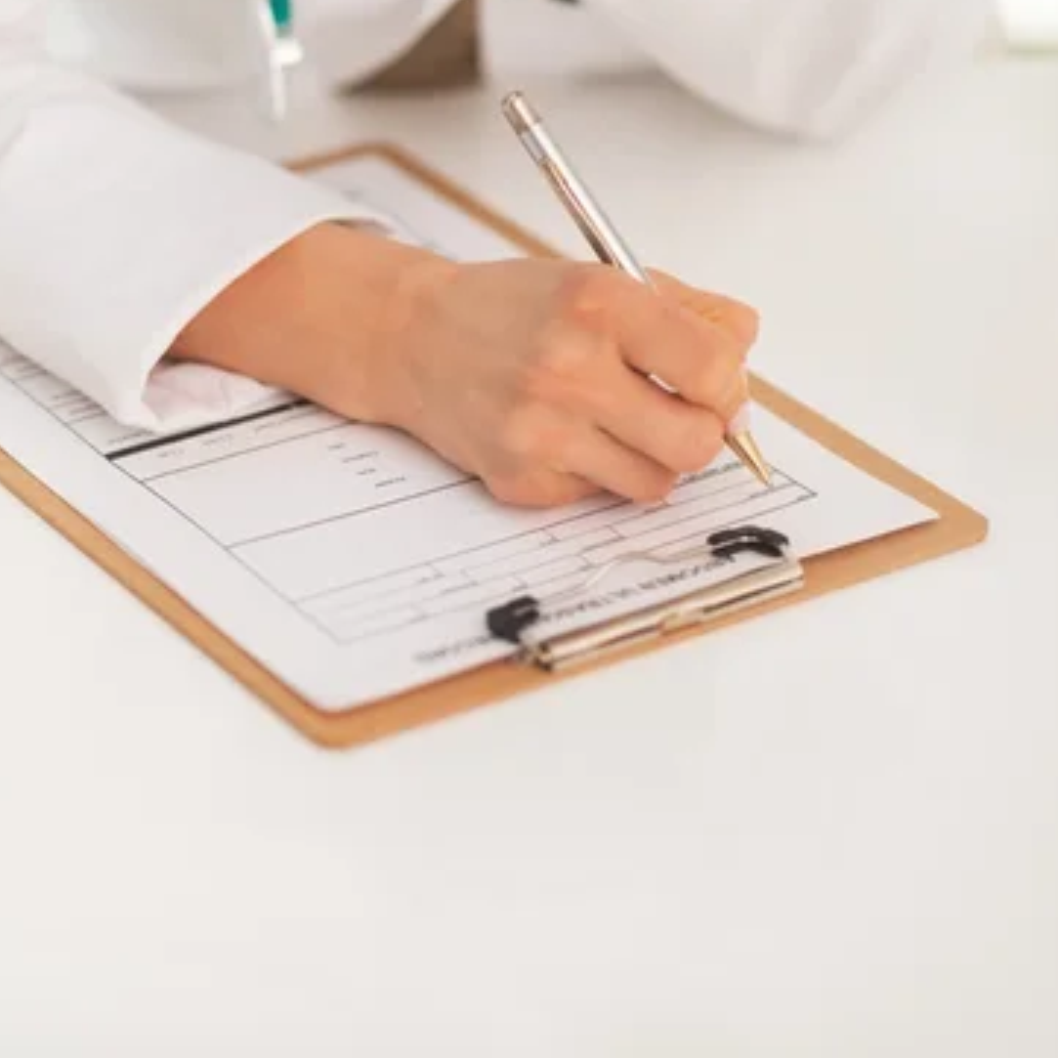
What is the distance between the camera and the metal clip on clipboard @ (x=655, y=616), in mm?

993

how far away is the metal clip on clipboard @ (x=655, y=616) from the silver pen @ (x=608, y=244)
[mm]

131

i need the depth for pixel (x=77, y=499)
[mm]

1058

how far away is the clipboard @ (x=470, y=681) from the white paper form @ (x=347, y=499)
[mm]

98

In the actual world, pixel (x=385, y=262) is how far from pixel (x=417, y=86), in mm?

254

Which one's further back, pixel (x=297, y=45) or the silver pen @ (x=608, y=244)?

pixel (x=297, y=45)

